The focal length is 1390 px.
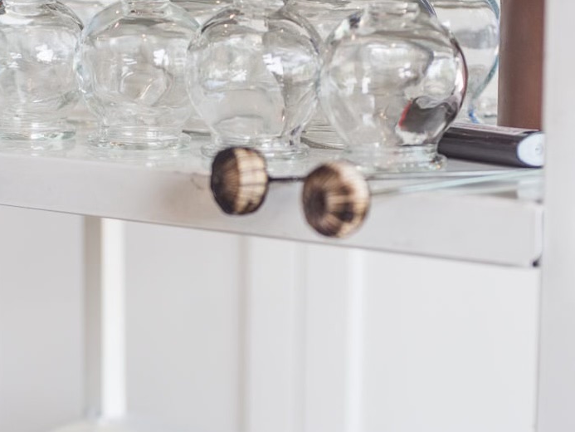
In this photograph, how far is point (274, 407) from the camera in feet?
5.74

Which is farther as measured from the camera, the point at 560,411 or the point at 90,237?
the point at 90,237

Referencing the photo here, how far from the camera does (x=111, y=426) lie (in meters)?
1.32

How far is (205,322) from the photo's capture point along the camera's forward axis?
5.85 ft

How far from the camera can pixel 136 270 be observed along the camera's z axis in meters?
1.82

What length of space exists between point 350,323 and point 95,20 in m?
0.92

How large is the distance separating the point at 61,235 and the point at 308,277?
0.37 meters

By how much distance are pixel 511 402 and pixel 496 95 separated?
74cm

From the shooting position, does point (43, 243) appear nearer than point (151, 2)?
No

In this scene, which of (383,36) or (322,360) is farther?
(322,360)

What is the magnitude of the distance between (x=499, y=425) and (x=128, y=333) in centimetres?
51

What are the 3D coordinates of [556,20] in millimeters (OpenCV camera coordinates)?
(114, -83, 597)

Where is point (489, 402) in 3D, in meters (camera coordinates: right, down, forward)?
(0.24, 0.22, 1.64)

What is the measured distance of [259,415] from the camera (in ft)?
5.76

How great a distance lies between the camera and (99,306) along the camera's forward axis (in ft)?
4.51

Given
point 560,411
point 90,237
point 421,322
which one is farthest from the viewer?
point 421,322

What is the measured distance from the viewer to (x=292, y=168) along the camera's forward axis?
75 cm

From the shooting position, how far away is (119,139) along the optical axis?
2.67 ft

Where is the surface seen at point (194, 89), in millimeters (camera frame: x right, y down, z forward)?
(-52, -70, 775)

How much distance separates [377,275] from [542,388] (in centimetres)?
106

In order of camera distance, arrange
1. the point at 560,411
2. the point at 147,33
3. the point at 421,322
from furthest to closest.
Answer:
the point at 421,322 > the point at 147,33 > the point at 560,411

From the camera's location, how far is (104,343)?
138 cm

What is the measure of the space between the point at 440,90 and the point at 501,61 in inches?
3.7
